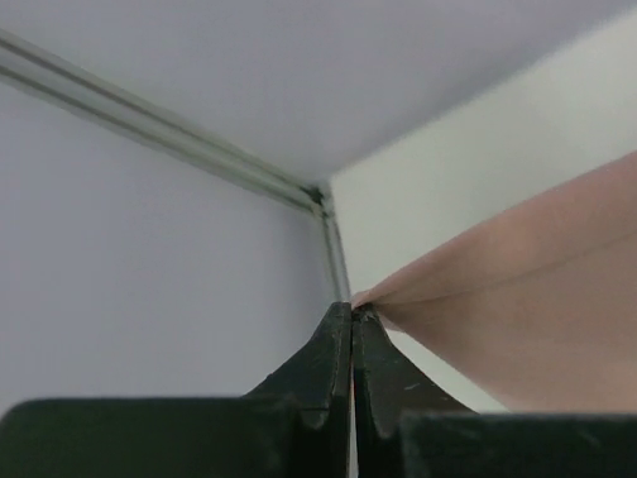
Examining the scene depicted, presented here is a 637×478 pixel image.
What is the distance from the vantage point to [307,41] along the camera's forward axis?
0.491m

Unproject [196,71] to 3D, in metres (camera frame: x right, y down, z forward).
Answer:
(-0.123, -0.169, 0.510)

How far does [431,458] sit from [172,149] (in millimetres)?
573

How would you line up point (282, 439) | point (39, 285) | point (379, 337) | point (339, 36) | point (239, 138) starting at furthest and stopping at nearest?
point (239, 138) → point (339, 36) → point (39, 285) → point (379, 337) → point (282, 439)

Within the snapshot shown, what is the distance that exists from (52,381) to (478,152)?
46.2 centimetres

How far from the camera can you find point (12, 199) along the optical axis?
1.337 ft

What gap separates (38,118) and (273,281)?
0.299 m

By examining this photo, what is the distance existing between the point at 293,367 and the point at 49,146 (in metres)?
0.441

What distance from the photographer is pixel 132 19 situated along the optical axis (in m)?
0.448

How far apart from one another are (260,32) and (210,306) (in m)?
0.277

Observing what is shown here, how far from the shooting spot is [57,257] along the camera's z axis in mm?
417

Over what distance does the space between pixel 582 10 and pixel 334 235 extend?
392 millimetres

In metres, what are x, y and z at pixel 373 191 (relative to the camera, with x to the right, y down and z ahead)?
(0.071, -0.060, 0.632)

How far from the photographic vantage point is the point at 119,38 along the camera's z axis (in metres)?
0.463

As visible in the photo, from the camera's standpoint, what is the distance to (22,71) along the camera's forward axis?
0.450 meters

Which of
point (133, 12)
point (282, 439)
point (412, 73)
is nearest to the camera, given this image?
point (282, 439)

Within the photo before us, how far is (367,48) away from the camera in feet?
1.669

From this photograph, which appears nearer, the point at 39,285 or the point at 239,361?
the point at 39,285

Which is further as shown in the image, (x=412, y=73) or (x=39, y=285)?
(x=412, y=73)

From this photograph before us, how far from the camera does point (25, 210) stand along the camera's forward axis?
41.2cm

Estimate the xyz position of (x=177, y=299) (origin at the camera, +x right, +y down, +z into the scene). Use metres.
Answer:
(-0.138, 0.059, 0.494)

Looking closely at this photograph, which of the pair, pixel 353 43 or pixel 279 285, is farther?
pixel 279 285

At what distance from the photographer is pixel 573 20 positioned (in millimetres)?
495
